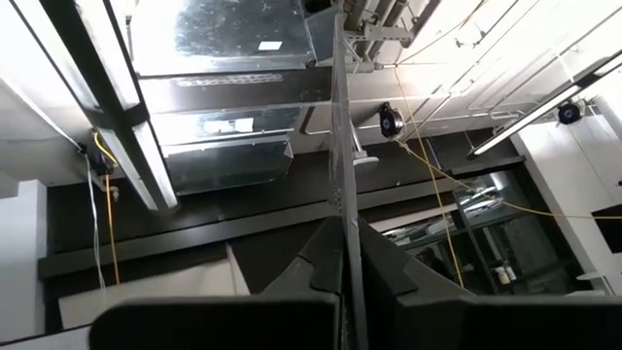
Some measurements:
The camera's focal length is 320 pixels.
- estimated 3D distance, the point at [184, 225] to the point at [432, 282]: 2.99 m
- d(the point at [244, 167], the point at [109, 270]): 1.31 m
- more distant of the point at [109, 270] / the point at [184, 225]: the point at [184, 225]
